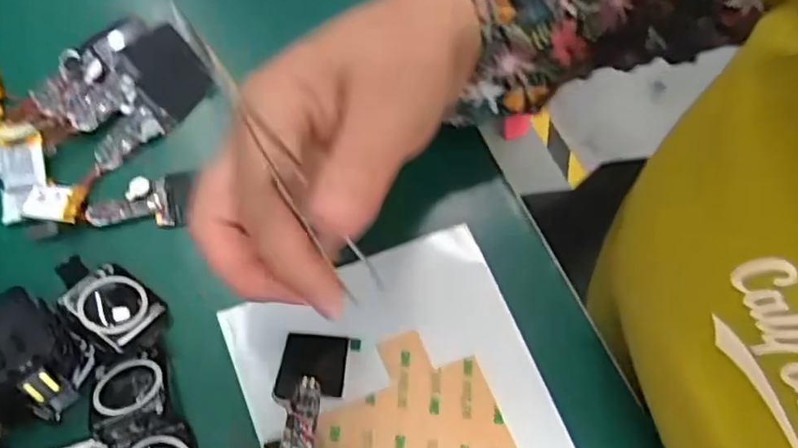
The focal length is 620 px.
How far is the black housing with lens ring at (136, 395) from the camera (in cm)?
25.7
